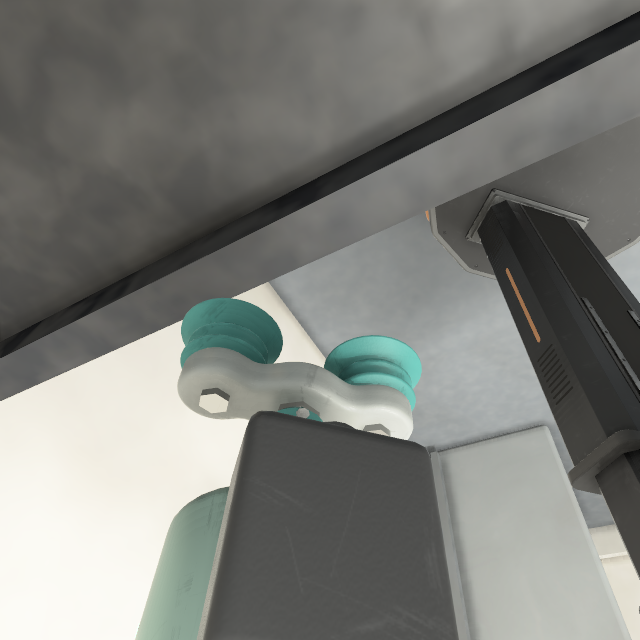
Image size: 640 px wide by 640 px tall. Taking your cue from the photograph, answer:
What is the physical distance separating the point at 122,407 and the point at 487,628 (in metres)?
1.44

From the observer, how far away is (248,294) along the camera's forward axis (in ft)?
4.60

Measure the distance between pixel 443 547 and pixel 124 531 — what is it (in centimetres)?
81.6

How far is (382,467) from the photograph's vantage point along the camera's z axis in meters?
0.07

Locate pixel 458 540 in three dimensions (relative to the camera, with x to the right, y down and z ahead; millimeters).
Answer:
(530, 844, 1782)

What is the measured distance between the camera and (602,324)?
0.73 meters

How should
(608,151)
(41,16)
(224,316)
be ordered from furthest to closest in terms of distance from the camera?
(608,151), (41,16), (224,316)

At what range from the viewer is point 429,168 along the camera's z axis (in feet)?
0.95

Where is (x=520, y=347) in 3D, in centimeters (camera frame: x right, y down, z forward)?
(72.7, 10.0, 168.6)

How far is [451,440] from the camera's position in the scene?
2.06m

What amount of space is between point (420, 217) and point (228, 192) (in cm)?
111.1

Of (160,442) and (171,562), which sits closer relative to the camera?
(171,562)

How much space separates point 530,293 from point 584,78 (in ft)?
2.00

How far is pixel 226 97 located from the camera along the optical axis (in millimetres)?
307

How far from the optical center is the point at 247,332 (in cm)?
13.8

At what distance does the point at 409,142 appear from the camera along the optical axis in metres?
0.30

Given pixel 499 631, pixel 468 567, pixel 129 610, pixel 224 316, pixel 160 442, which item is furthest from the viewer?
pixel 468 567

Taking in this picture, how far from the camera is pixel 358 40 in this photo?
11.09 inches

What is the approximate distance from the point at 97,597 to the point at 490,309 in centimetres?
135.4

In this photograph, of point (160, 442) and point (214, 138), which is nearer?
point (214, 138)

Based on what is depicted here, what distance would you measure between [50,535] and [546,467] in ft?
5.69

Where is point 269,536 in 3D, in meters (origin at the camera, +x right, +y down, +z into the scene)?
(-0.007, 0.028, 0.060)

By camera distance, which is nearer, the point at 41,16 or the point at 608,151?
the point at 41,16
